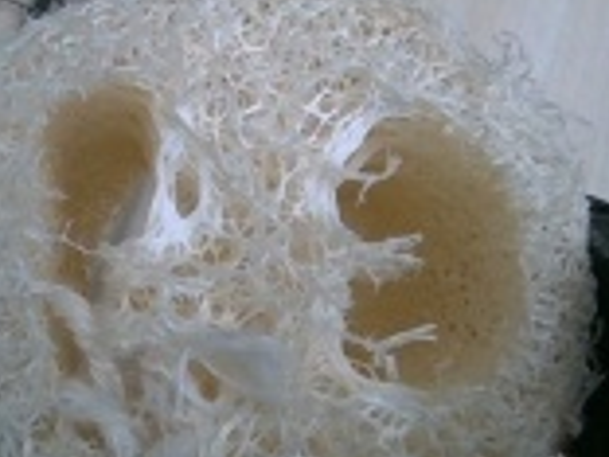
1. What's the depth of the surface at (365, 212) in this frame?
3.4 in
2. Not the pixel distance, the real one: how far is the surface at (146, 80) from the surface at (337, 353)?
1.2 in
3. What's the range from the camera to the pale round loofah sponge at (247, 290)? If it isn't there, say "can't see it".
2.9 in
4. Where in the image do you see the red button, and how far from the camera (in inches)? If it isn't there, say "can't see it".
can't see it
